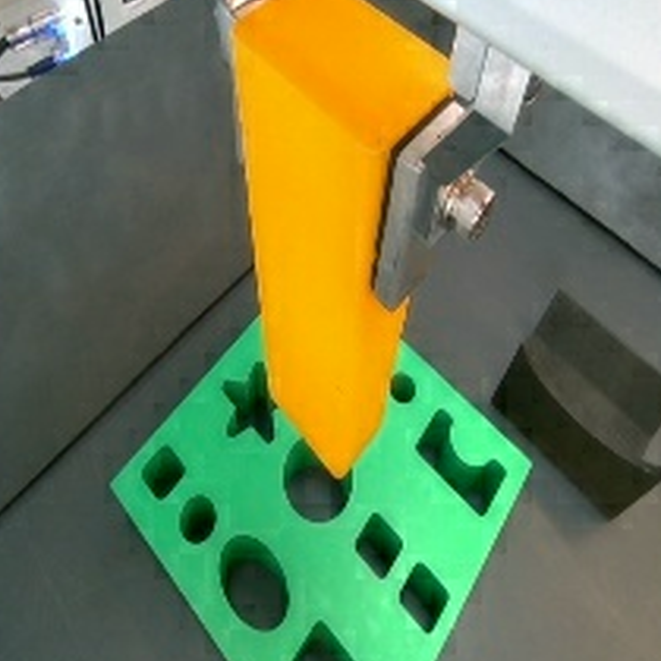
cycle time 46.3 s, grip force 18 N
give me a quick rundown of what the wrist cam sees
An orange piece with a pointed lower end is held between metal jaws above a green board with cutouts of various shapes, including a star, ovals and rounded squares. A dark block with a curved face sits to the right on a dark grey surface. Some cables are visible in the top left corner.
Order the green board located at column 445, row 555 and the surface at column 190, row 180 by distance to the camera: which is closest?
the green board located at column 445, row 555
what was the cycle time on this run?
The cycle time was 46.3 s.
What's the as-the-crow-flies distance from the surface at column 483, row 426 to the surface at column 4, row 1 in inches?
31.9 inches
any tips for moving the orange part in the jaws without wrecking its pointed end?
Keep the tip from striking anything.
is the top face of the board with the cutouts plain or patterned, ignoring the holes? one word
Plain
